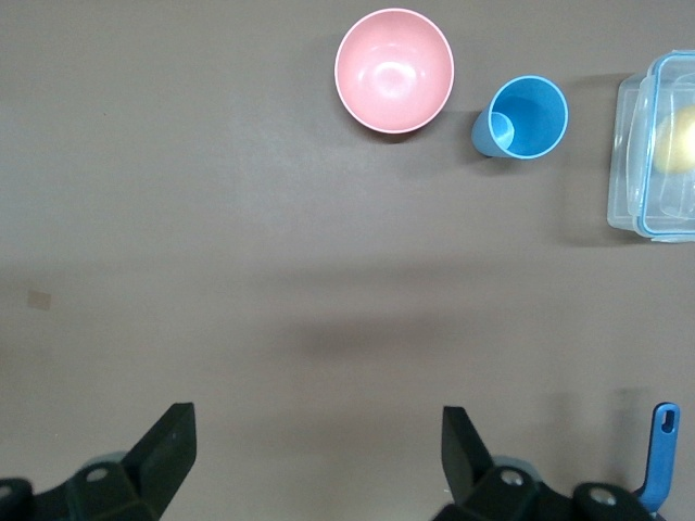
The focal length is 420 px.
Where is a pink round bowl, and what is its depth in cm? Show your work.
Location: (394, 60)
Endpoints: (335, 71), (453, 71)
Span in pixels = 453 − 335 = 118 px
Actual span ≈ 13.5 cm
Distance from the camera = focal length × actual span ÷ span in pixels = 420 × 13.5 ÷ 118 = 48.1 cm
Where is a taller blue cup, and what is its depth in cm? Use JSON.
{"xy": [522, 124], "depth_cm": 50.6}
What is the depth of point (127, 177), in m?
0.54
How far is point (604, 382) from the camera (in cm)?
58.3
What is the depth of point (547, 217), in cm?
55.1
